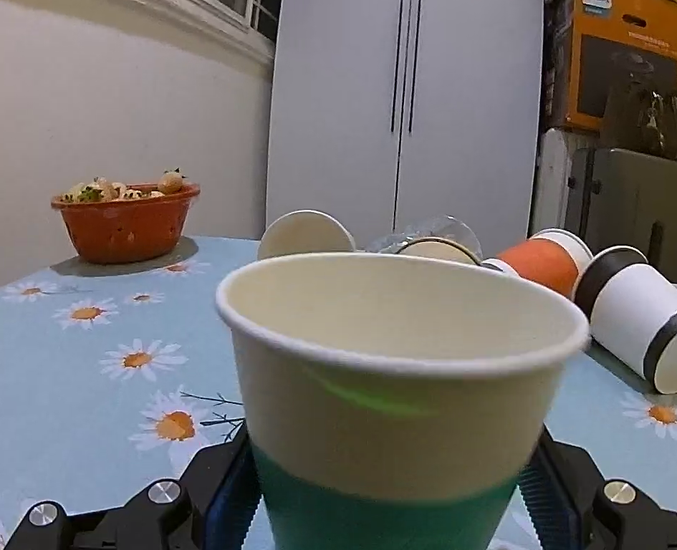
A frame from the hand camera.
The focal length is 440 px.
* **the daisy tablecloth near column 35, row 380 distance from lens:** 0.205m
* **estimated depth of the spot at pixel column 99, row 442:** 0.164m
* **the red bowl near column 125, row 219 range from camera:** 0.410m
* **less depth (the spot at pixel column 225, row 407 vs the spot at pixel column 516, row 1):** the spot at pixel column 225, row 407
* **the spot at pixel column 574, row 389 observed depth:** 0.220m
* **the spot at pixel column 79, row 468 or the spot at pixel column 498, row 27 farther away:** the spot at pixel column 498, row 27
